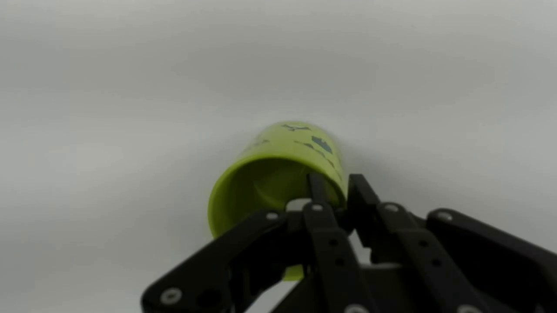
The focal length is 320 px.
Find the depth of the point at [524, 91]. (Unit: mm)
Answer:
239 millimetres
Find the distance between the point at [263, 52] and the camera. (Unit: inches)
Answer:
10.0 inches
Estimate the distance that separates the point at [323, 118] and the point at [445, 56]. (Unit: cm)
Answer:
10.1 centimetres
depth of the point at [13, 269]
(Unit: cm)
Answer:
35.2 centimetres
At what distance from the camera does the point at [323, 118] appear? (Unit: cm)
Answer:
26.3 centimetres
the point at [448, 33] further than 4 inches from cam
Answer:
Yes
